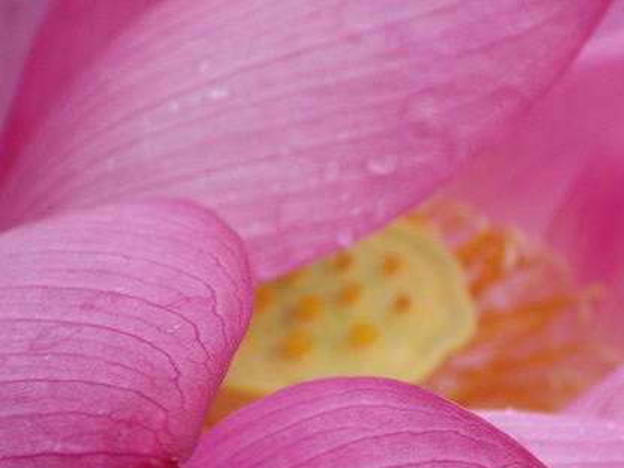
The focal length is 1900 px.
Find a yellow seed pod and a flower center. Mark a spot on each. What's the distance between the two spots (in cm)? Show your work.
Yellow seed pod: at (358, 315), depth: about 21.6 cm
Flower center: at (426, 318), depth: about 21.7 cm
Offset in the image plane: about 0.8 cm
Depth offset = 21.7 - 21.6 = 0.1 cm
Total distance = sqrt(offset in the image plane^2 + depth offset^2) = sqrt(0.8^2 + 0.1^2) = 0.8 cm
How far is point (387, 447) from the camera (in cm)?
13.9
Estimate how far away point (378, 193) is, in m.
0.165
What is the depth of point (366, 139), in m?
0.166
